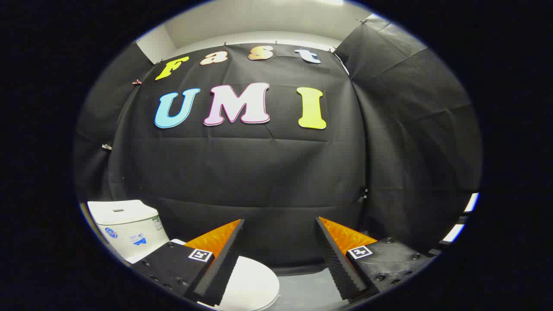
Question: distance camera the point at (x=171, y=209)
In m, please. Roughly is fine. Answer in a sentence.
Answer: Along the camera's viewing axis, the point at (x=171, y=209) is 0.56m out.

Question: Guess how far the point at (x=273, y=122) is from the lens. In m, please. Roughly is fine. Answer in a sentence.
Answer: Seen from the camera, the point at (x=273, y=122) lies at a depth of 0.71m.

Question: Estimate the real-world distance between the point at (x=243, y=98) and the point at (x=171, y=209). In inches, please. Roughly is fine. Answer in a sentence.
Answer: The straight-line distance between the point at (x=243, y=98) and the point at (x=171, y=209) is 32in.

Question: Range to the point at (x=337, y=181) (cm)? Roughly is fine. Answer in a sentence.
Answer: The point at (x=337, y=181) lies at roughly 70cm from the camera.

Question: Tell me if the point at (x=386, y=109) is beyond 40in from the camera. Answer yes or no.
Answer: No

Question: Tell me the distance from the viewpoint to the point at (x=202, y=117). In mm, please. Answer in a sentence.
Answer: Looking through the camera, the point at (x=202, y=117) is about 667mm away.

